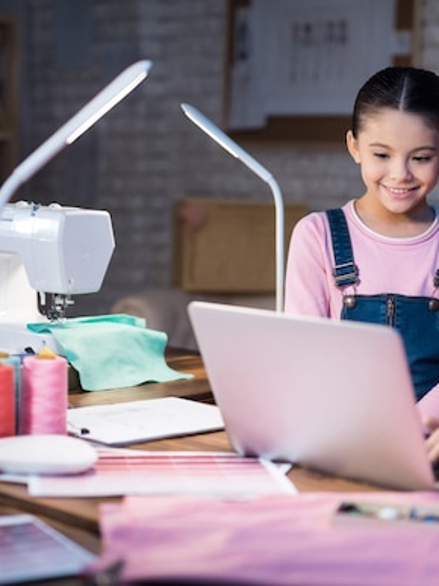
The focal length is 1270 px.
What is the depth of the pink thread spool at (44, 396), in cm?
171.6
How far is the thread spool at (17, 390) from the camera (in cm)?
171.3
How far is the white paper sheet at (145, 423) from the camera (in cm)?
192.7
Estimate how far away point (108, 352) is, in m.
2.314
